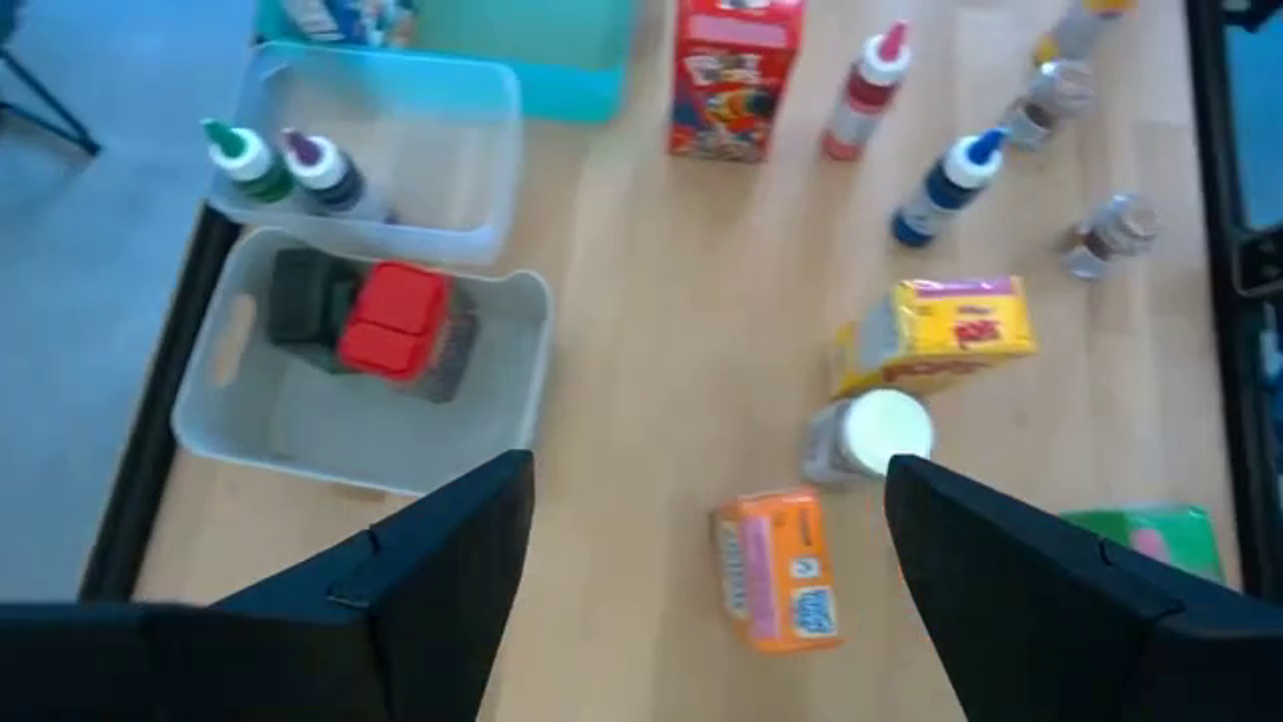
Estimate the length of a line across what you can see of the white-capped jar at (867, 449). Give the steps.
Real size ≈ 4.4 cm
Opposite edges: (851, 399), (878, 481)
Apparent size = sqrt((878 - 851)^2 + (481 - 399)^2) = 86 px
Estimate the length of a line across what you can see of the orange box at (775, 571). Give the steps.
Real size ≈ 7.1 cm
Opposite edges: (764, 493), (787, 652)
Apparent size = sqrt((787 - 764)^2 + (652 - 493)^2) = 161 px
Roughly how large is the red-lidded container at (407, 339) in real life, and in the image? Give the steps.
Real size ≈ 6.5 cm
Opposite edges: (392, 380), (435, 274)
Apparent size = sqrt((435 - 392)^2 + (380 - 274)^2) = 114 px
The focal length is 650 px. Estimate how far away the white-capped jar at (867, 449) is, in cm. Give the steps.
Distance = focal length * real size / apparent size = 650 * 4.4 / 86 = 33.3 cm
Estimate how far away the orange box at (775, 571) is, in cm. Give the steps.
Distance = focal length * real size / apparent size = 650 * 7.1 / 161 = 28.7 cm
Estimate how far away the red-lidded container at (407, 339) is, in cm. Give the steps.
Distance = focal length * real size / apparent size = 650 * 6.5 / 114 = 37.1 cm
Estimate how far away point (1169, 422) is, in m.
0.45
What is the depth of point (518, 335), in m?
0.45
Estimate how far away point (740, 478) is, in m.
0.43
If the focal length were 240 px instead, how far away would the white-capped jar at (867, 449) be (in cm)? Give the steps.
Distance = focal length * real size / apparent size = 240 * 4.4 / 86 = 12.3 cm
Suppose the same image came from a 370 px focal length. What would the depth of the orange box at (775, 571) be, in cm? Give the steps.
Distance = focal length * real size / apparent size = 370 * 7.1 / 161 = 16.3 cm
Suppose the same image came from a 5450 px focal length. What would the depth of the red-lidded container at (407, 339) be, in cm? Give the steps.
Distance = focal length * real size / apparent size = 5450 * 6.5 / 114 = 310.7 cm
